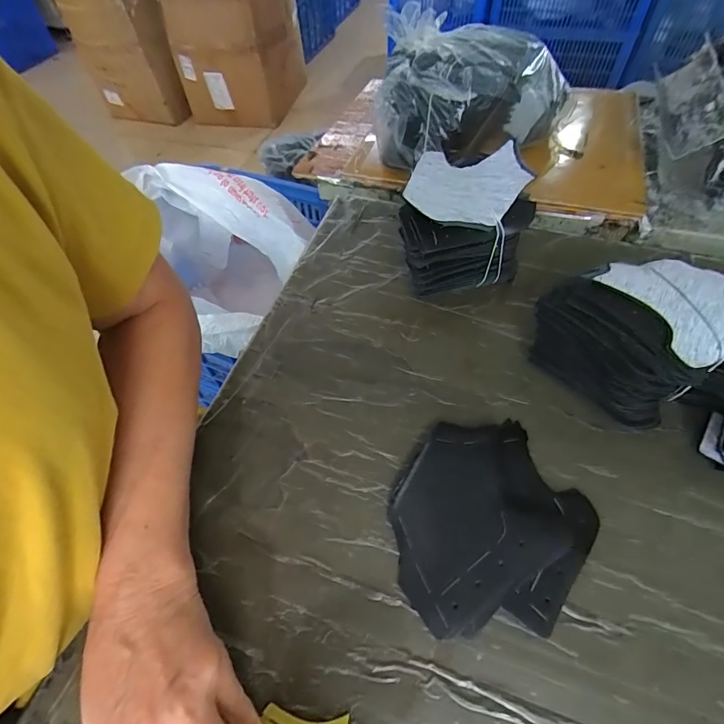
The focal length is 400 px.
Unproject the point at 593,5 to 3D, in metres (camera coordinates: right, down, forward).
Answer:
(0.967, -1.486, 1.681)

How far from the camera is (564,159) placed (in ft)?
1.953

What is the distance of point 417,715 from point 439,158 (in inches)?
17.61

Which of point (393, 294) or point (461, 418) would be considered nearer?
point (461, 418)

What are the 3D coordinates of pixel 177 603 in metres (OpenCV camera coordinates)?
(-0.109, 0.142, 0.237)

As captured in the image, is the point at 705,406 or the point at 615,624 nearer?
the point at 615,624

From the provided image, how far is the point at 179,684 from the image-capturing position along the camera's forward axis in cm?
21.1

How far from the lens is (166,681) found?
21.1cm

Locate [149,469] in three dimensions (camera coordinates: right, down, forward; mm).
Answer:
(-138, 70, 262)

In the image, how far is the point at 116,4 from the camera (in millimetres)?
1850

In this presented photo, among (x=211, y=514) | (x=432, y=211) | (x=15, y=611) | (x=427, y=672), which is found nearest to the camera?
(x=15, y=611)

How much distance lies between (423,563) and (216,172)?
2.634 feet

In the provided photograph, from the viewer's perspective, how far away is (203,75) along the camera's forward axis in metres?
2.028

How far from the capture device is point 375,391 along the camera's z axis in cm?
37.5

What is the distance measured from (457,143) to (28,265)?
0.488 m

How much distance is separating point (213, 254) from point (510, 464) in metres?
0.858

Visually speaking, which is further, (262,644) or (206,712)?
(262,644)

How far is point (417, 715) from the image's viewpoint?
0.252 metres

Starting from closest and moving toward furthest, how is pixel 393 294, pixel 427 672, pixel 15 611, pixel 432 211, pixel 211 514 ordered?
pixel 15 611, pixel 427 672, pixel 211 514, pixel 432 211, pixel 393 294

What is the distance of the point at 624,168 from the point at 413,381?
1.460ft

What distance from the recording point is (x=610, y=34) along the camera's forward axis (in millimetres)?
1697

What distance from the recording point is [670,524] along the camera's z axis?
1.010ft

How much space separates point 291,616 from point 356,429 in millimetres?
146
